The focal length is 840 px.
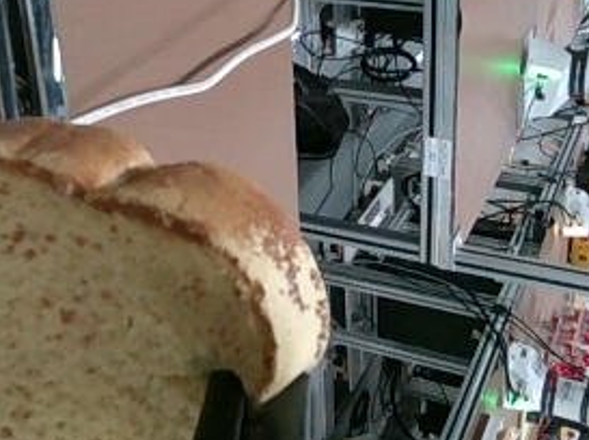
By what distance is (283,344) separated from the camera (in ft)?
0.49

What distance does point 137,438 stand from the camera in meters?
0.17

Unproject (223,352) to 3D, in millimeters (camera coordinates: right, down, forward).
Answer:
(-13, 23, 153)

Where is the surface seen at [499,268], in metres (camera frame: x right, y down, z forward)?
(0.412, 0.095, 1.693)

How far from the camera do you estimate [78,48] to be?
544 millimetres

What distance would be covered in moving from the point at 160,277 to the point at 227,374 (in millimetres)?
22

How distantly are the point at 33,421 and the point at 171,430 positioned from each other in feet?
0.11

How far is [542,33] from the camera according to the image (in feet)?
7.11

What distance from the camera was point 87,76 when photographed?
557 millimetres

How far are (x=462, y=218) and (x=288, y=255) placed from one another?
1.57 meters

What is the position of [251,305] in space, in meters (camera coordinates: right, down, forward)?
(-0.007, 0.014, 0.146)

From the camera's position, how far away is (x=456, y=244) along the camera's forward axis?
1.67 metres

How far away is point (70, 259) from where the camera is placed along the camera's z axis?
157 mm

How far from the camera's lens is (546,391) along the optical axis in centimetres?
255.3

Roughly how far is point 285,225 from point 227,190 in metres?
0.01

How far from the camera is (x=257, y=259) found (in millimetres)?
147
